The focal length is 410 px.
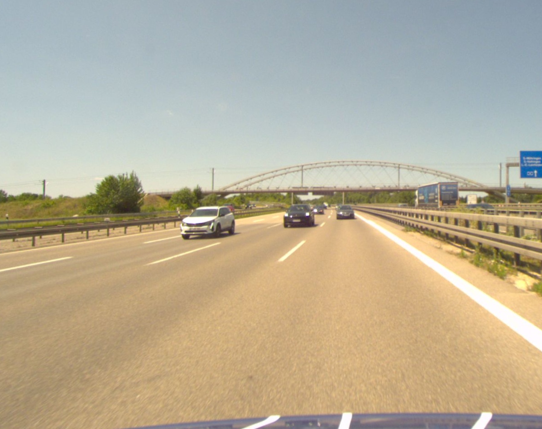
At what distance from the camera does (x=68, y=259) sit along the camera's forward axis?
52.7 feet

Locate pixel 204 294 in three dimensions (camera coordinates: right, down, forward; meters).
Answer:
(-1.17, 1.54, 8.38)

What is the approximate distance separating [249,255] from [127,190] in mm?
57267

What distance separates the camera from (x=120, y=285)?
33.3ft

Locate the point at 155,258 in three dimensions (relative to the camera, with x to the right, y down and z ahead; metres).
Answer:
(-3.60, 1.46, 14.72)

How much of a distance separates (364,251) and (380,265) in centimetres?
317

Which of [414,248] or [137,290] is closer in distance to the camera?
[137,290]

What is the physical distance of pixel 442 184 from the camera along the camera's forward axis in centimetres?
4745

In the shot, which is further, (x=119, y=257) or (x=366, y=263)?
(x=119, y=257)

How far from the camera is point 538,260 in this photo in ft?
21.9

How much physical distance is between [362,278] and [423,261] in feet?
9.44

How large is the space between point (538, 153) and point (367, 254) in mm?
64114

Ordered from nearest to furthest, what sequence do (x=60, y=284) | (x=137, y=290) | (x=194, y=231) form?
1. (x=137, y=290)
2. (x=60, y=284)
3. (x=194, y=231)

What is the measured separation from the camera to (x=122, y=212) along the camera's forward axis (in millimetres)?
67337

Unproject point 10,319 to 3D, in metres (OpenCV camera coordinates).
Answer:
(-4.00, 1.66, 7.51)

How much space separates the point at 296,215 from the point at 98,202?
45589 mm

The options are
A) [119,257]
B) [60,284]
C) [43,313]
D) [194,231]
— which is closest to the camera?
[43,313]

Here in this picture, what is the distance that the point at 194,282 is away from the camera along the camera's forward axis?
32.2 ft

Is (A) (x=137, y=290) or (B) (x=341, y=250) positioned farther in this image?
(B) (x=341, y=250)

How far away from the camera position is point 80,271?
42.0 ft

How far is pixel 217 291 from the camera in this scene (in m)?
8.61

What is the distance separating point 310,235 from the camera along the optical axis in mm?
21532

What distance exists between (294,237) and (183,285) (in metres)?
11.7
